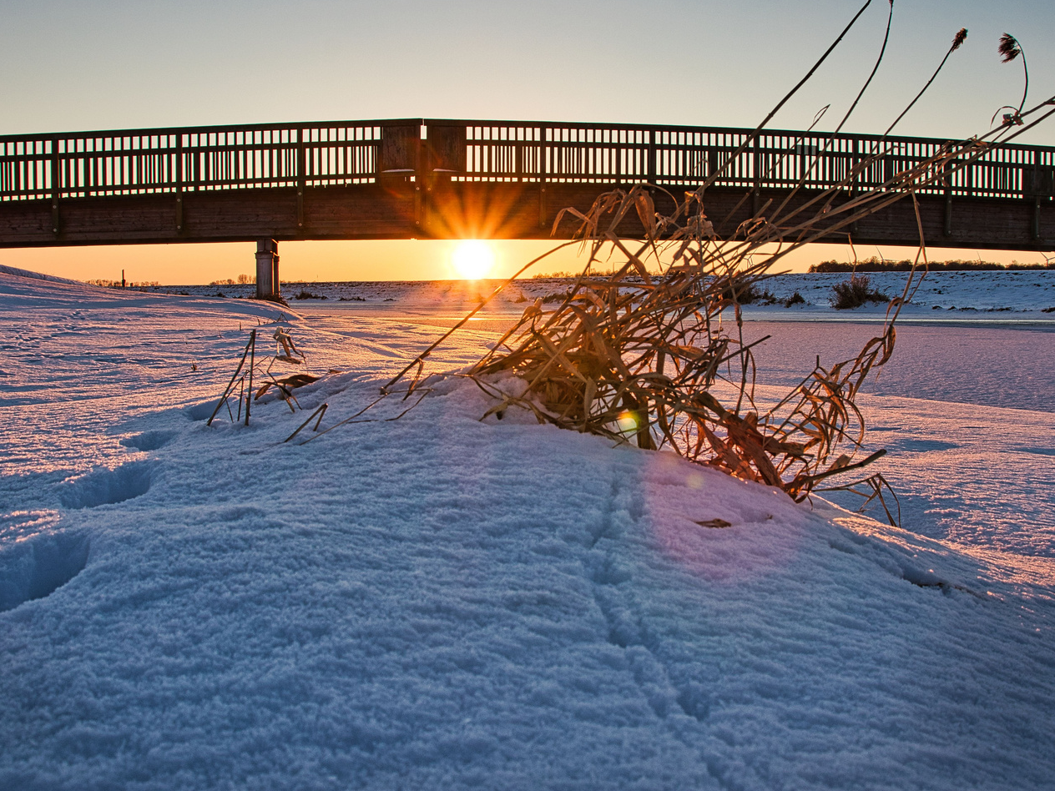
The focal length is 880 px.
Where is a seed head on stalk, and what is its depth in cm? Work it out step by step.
Location: (1009, 56)
Edge pixels: (1007, 32), (1017, 123)
Apparent size = sqrt((1017 - 1007)^2 + (123 - 32)^2) = 92 px
True size ≈ 12.2 cm
Distance from the camera = focal length * true size / apparent size = 880 * 12.2 / 92 = 116.7 cm
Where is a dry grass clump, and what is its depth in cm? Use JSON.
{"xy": [696, 328], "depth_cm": 126.3}
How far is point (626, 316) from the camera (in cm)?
127.7
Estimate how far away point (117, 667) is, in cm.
66.8
